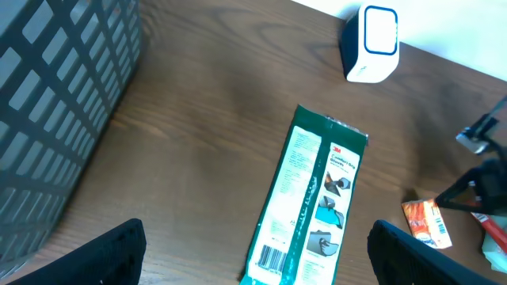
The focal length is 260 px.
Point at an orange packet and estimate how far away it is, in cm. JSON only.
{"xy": [421, 210], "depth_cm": 41.4}
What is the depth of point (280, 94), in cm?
45.8
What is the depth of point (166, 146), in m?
0.384
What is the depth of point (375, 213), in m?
0.436
